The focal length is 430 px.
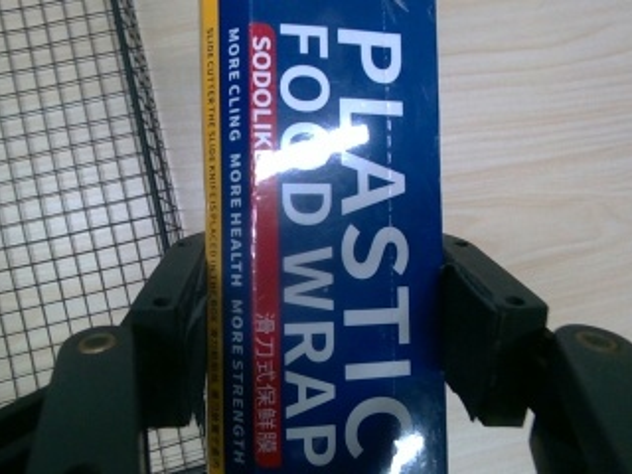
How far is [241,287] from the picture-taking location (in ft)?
0.26

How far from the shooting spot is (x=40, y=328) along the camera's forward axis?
0.25m

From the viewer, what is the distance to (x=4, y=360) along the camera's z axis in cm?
24.4

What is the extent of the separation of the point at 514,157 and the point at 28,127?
0.32m

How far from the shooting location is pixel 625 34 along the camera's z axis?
12.56 inches

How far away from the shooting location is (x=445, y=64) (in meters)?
0.29

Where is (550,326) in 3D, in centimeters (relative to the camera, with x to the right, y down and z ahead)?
(15.8, 6.1, 30.6)

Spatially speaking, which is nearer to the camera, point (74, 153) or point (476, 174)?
point (74, 153)

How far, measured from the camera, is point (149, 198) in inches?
10.28

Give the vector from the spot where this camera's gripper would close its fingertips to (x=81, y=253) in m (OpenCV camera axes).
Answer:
(-0.144, 0.003, 0.139)

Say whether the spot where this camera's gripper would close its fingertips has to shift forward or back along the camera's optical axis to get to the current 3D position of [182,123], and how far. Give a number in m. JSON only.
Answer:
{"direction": "forward", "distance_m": 0.151}

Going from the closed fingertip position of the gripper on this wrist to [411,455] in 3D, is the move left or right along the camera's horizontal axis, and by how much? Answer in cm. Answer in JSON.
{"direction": "right", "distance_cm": 2.0}

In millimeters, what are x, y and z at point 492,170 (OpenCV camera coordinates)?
(118, -45, 300)

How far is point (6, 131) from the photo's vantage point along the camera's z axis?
0.807 feet

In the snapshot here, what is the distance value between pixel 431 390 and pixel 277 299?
0.119 ft

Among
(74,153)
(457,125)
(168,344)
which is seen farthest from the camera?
(457,125)

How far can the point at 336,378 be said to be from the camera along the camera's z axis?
0.08 m

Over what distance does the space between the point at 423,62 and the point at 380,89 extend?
0.039 ft

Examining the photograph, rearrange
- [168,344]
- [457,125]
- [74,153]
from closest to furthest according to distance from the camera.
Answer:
[168,344] → [74,153] → [457,125]

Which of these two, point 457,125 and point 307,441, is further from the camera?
point 457,125

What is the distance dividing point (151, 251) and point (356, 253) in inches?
8.18

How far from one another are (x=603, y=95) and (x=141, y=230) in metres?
0.33

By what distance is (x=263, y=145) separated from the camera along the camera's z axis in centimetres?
8.2

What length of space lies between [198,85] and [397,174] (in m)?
0.22

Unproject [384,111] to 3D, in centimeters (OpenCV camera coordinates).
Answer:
(1.4, -2.5, 8.8)

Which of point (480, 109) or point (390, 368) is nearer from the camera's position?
point (390, 368)

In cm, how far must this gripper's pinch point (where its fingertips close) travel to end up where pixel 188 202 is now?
17.3
